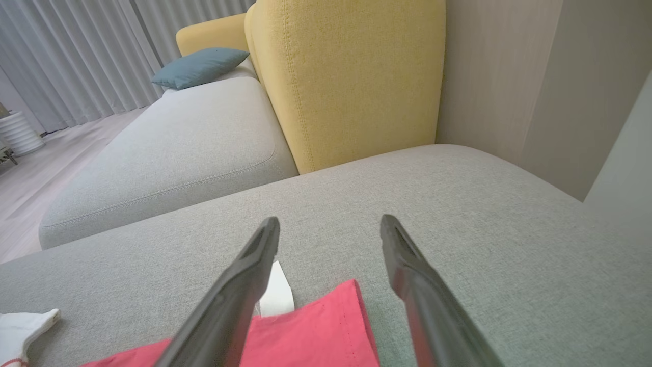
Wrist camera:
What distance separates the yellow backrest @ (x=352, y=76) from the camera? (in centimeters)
Around 41.4cm
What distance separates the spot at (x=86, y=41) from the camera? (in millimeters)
Around 2591mm
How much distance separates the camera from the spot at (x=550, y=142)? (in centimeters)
Around 39.2cm
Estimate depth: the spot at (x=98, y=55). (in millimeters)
Around 2685mm
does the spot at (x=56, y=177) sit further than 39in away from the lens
Yep
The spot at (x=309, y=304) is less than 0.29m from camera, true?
Yep
